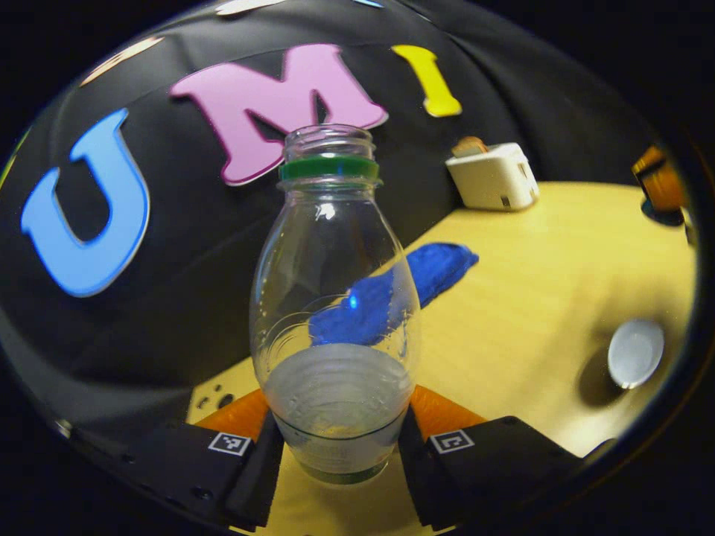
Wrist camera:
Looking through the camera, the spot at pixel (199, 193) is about 34 cm away.
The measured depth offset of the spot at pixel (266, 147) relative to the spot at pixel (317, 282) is 29 cm.
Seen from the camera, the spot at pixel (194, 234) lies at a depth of 35 cm.
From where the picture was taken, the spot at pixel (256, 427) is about 7 cm away.
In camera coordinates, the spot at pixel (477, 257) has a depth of 33 cm.
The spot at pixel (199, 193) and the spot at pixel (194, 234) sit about 9 cm from each other.
